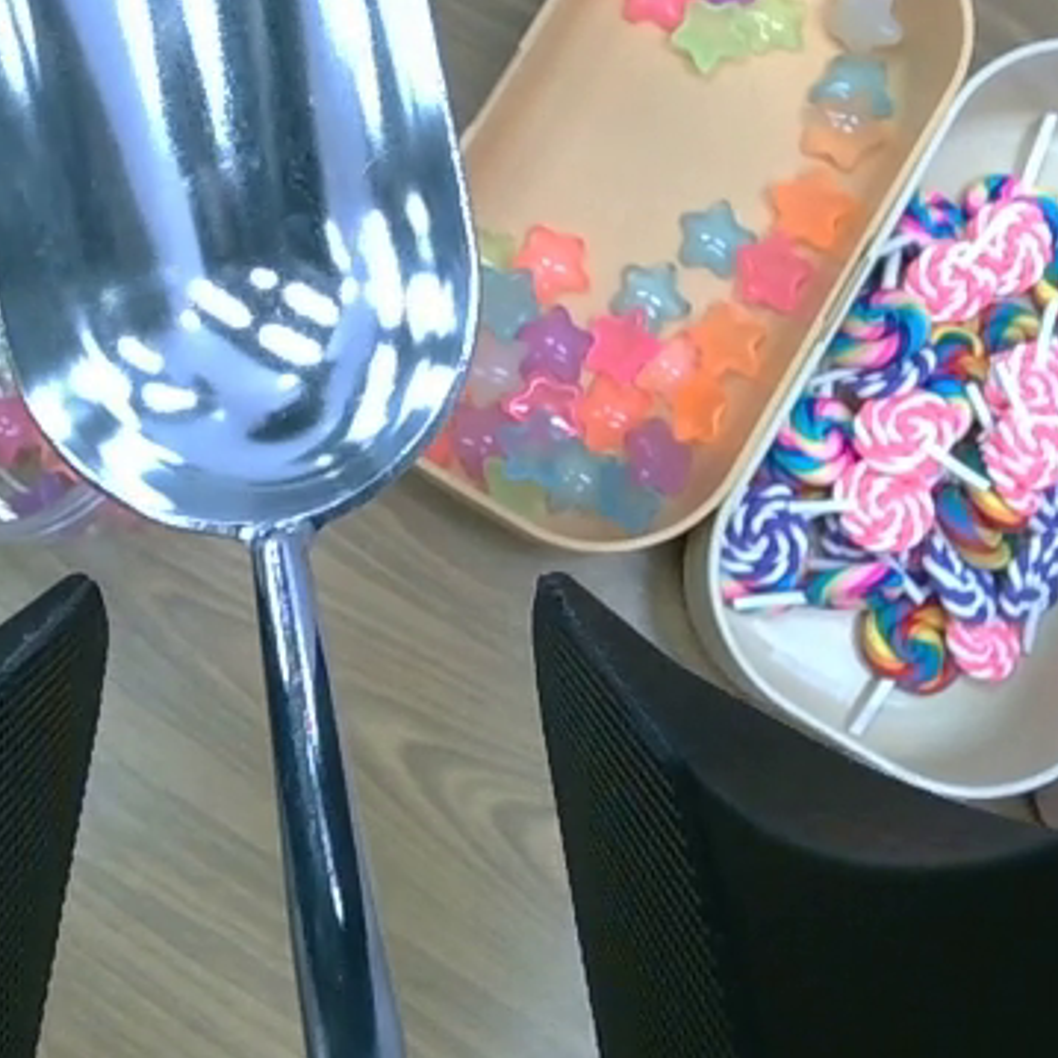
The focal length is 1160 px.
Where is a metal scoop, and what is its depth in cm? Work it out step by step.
Pixel: (198, 89)
Opposite edges: (69, 461), (454, 387)
Apparent span = √((454 - 69)² + (461 - 387)²) = 392 px
Physical span ≈ 5.1 cm
Depth = focal length · physical span / apparent span = 1160 · 5.1 / 392 = 15.1 cm
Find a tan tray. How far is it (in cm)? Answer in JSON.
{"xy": [599, 137], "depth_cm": 33.2}
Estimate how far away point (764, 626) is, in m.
0.312
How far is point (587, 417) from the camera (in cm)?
31.8
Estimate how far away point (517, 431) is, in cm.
31.7
